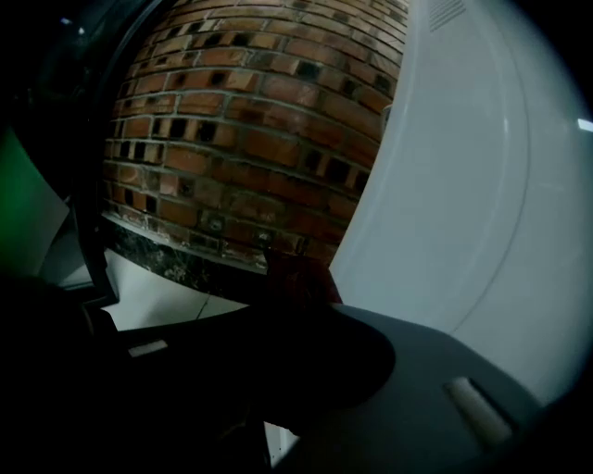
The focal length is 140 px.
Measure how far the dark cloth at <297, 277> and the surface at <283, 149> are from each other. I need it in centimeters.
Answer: 23.0 centimeters
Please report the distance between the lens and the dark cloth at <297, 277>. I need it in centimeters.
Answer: 11.0 centimeters
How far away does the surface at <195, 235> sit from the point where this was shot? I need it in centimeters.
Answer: 28.0 centimeters
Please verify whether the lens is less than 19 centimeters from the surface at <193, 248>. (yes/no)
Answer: no
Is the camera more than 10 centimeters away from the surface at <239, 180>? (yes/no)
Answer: yes
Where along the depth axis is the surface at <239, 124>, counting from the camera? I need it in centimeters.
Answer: 21.0 centimeters
